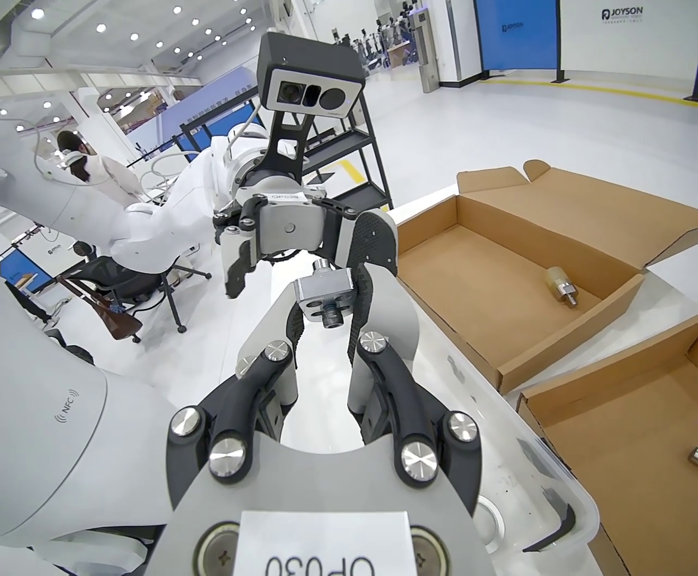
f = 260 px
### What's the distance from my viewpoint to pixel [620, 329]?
Its depth is about 30.2 cm.

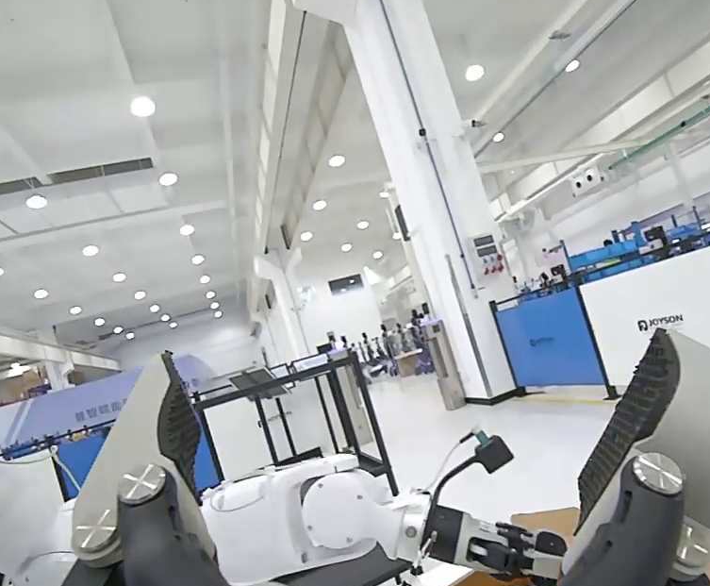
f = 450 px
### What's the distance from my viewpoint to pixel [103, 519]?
Its depth is about 8.6 cm.

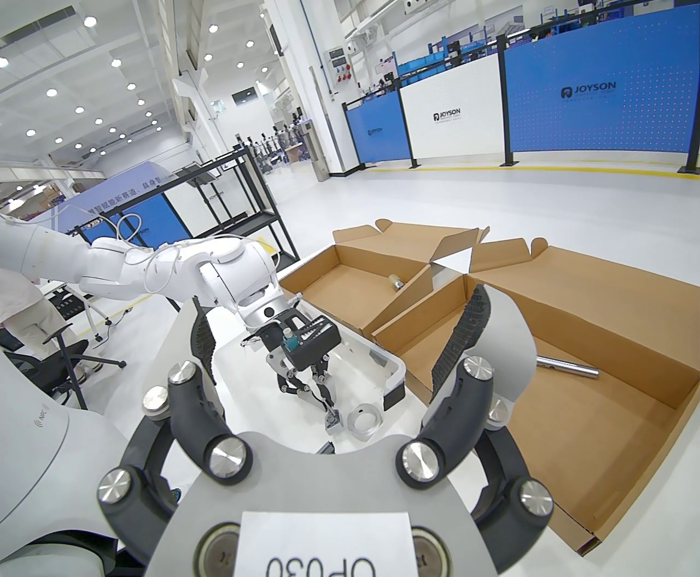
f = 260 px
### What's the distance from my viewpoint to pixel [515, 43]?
Its depth is about 230.1 cm.

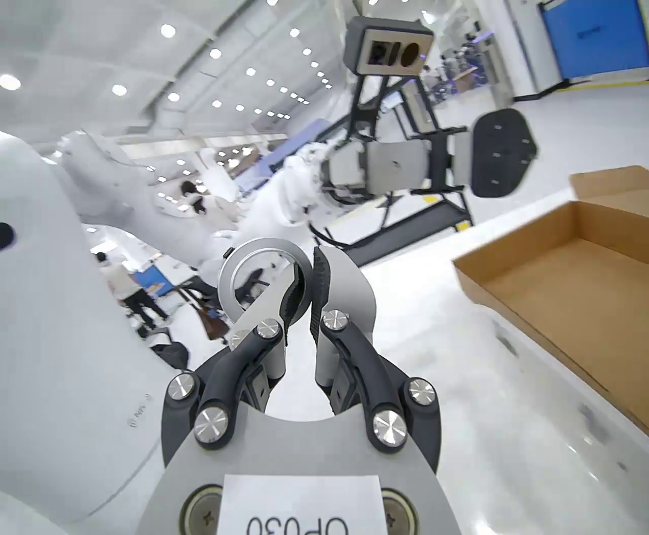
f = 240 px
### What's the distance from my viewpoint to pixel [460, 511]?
Its depth is about 21.6 cm.

